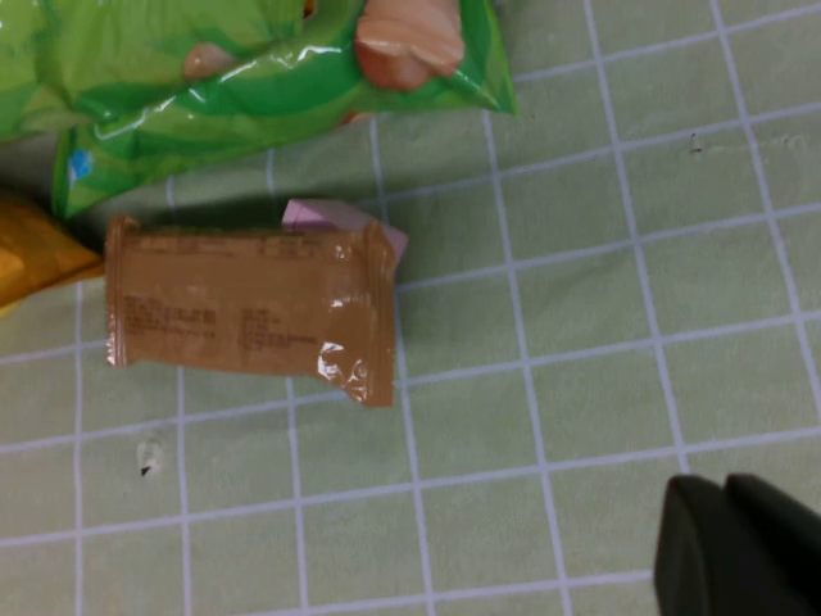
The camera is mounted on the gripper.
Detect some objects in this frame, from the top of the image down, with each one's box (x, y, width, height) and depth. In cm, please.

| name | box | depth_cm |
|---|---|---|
| green plastic snack bag | [54, 0, 462, 219] | 28.7 |
| green plastic snack bag | [0, 0, 304, 140] | 28.1 |
| orange snack wrapper | [0, 196, 104, 121] | 31.0 |
| pink eraser | [282, 199, 126, 64] | 28.4 |
| brown snack wrapper | [106, 217, 289, 190] | 26.5 |

